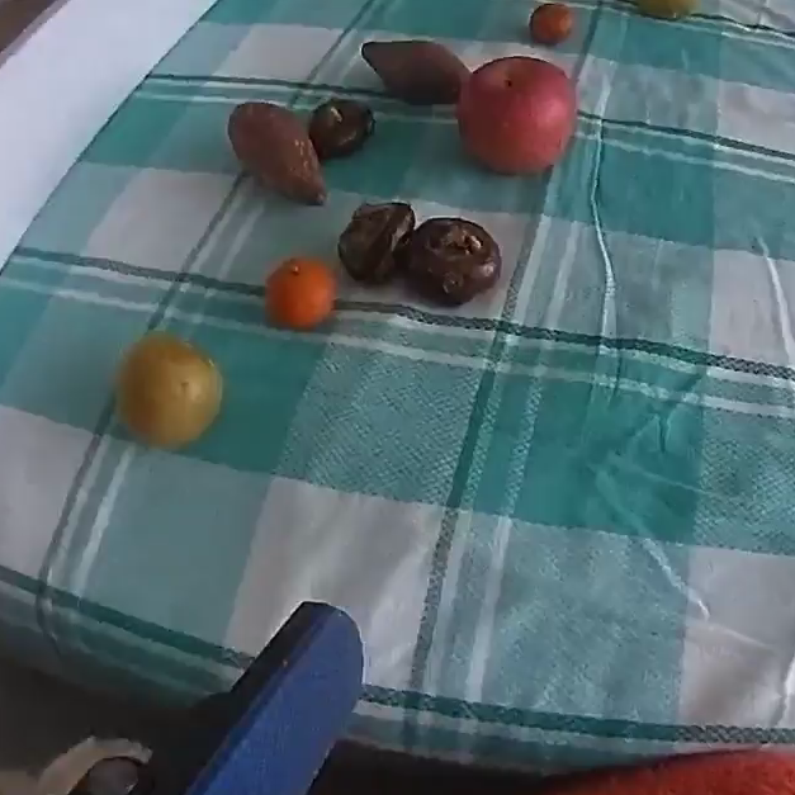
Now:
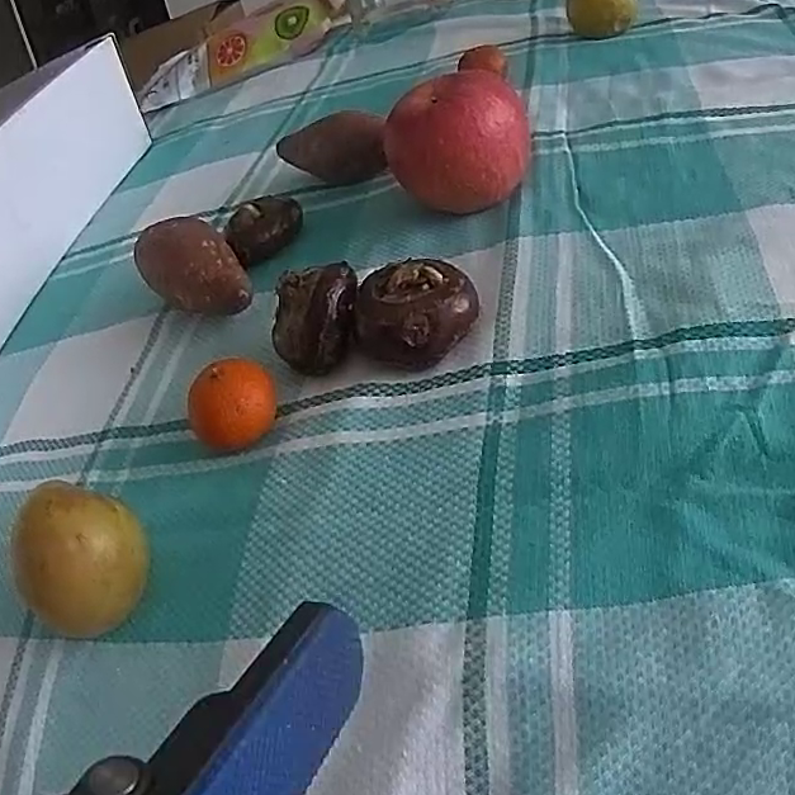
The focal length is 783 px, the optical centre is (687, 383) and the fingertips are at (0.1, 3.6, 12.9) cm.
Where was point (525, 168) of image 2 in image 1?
[562, 151]
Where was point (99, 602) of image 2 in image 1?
[185, 429]
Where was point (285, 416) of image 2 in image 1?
[340, 311]
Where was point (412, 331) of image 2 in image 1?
[449, 283]
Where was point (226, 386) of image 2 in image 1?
[302, 283]
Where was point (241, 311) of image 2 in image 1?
[314, 207]
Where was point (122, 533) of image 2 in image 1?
[210, 381]
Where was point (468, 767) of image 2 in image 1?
[427, 600]
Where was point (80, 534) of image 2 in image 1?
[184, 382]
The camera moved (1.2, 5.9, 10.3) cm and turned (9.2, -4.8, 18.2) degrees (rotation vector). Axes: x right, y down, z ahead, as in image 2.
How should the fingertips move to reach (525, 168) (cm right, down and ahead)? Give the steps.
Same point in image 1: (562, 151)
Lens distortion: small
Corrected for the turn = (562, 151) rotated by (-9.2, 4.8, -18.2) degrees = (586, 321)
Shift in y = 321 - 168 = 153 px
Pixels from centre = 321 - 383 = -62 px
Depth = (focal length * move down - pixels from centre * move ahead) / shift = (783 * 5.9 - (-62) * 10.3) / 153 = (4619.7 - (-638.6)) / 153 = 5258.3 / 153 = 34.4 cm
Right of the camera ~ -7.4 cm
Down from the camera ~ -9.9 cm
Offset = (right, down, depth) - fingertips = (-7.4, -9.9, 34.4) - (0.1, 3.6, 12.9) = (-7.5, -13.5, 21.5) cm
Would the fingertips close on that exact spot? no
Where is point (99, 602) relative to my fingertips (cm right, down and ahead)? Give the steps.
Same point in image 1: (185, 429)
Lens distortion: too large to triangulate
Estimated depth ~ 17.5 cm
Right of the camera ~ -17.3 cm
Down from the camera ~ 6.4 cm
Offset = (right, down, depth) - fingertips = (-17.3, 6.4, 17.5) - (0.1, 3.6, 12.9) = (-17.4, 2.8, 4.6) cm
Would the fingertips close on that exact spot? no
